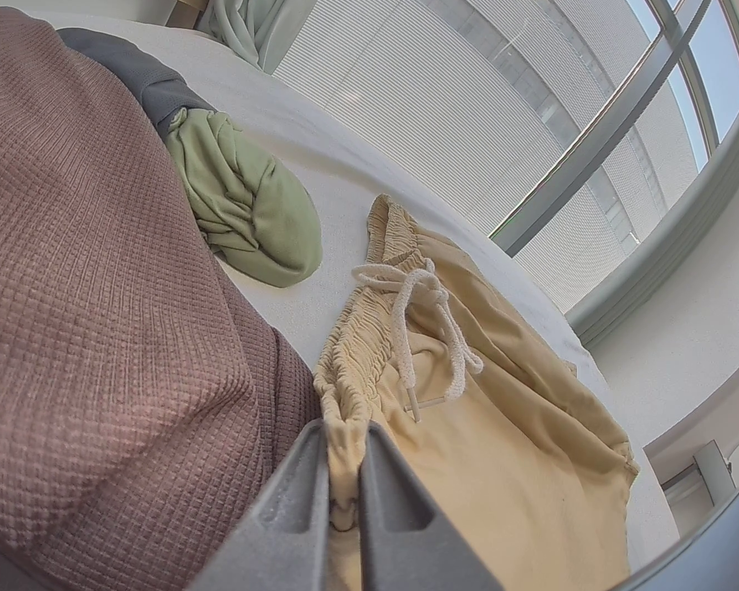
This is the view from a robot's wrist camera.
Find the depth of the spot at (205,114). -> 0.136 m
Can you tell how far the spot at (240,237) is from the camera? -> 0.140 m
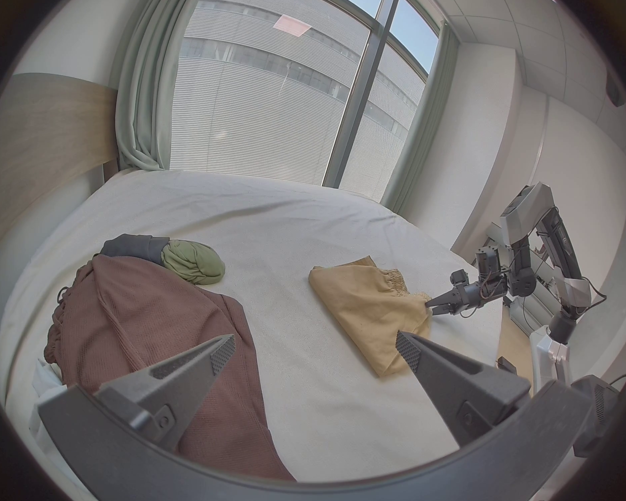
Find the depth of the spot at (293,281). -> 0.366 m
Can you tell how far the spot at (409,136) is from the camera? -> 1.475 m
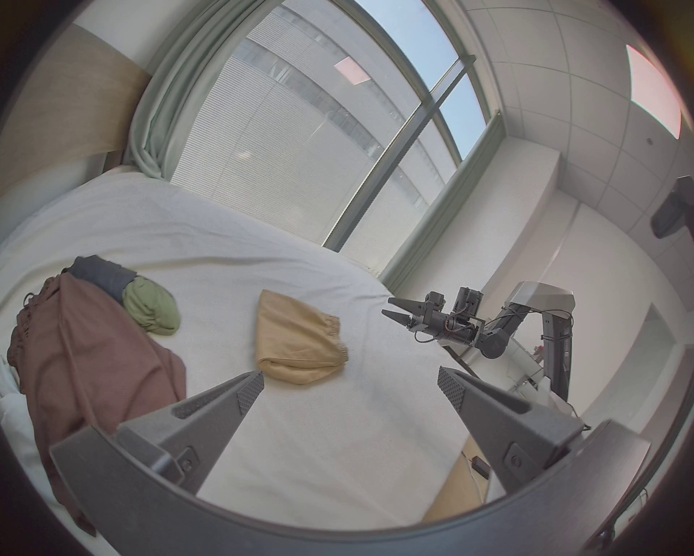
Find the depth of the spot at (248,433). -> 0.217 m
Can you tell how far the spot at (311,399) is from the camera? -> 0.343 m
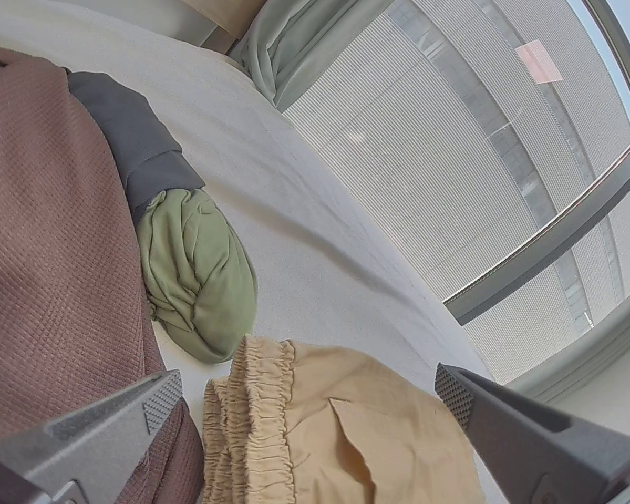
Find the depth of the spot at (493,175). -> 1.100 m
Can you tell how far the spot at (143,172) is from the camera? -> 0.155 m
